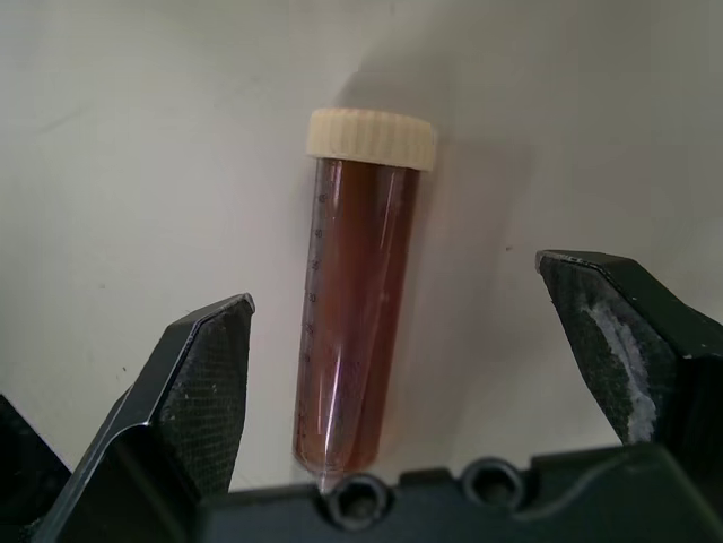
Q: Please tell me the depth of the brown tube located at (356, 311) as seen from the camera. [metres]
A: 0.122
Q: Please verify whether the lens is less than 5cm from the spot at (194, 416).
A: No
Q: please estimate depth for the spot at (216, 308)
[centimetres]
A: 8.9
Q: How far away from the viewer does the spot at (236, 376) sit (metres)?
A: 0.090
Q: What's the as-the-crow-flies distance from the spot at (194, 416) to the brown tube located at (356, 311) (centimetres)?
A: 5.9
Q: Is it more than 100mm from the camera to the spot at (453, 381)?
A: Yes
